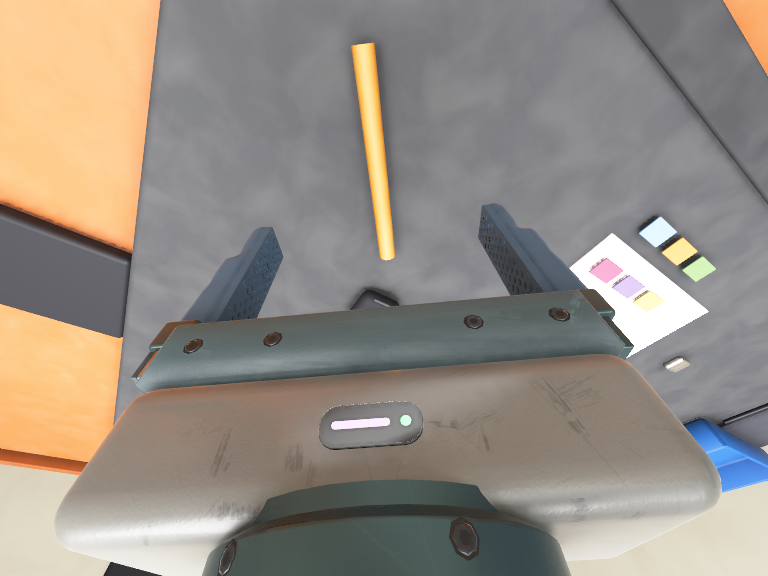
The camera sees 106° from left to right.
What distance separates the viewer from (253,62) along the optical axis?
0.690ft

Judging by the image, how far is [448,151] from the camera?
0.252 meters

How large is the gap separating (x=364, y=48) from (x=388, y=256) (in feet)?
0.543

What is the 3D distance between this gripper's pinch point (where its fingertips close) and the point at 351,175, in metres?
0.126

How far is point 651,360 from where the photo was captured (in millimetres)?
450

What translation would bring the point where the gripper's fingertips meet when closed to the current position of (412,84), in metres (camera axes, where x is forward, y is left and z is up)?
(0.060, -0.025, 0.123)

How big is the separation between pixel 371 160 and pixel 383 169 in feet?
0.041

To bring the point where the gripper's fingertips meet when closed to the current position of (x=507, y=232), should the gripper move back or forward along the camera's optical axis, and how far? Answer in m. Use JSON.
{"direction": "back", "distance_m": 0.033}

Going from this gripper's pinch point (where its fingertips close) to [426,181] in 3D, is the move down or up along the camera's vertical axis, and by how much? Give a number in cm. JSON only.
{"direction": "up", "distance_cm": 6.7}

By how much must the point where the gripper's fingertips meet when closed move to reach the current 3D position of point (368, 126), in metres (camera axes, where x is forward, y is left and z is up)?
(0.064, 0.008, 0.093)

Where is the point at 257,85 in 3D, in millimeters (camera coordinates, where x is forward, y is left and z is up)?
(219, 95, 152)

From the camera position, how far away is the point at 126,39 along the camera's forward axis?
0.220m

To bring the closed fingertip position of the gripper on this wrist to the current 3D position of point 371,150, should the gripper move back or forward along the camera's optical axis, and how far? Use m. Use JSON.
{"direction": "forward", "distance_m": 0.074}

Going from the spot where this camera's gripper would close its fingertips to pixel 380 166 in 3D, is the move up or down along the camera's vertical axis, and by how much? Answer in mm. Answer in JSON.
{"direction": "up", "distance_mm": 70}

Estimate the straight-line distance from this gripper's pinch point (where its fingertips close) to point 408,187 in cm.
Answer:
12.9

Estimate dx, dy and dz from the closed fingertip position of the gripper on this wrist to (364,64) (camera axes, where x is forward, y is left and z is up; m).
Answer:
(0.040, 0.010, 0.123)

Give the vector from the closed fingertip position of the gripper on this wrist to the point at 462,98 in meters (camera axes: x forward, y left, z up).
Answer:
(0.067, -0.065, 0.117)

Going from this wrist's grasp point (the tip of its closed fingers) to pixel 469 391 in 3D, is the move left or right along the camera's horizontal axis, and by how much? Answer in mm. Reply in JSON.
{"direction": "right", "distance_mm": 20}

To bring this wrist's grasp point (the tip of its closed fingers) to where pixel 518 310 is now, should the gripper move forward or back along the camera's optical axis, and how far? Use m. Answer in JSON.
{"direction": "back", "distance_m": 0.087}
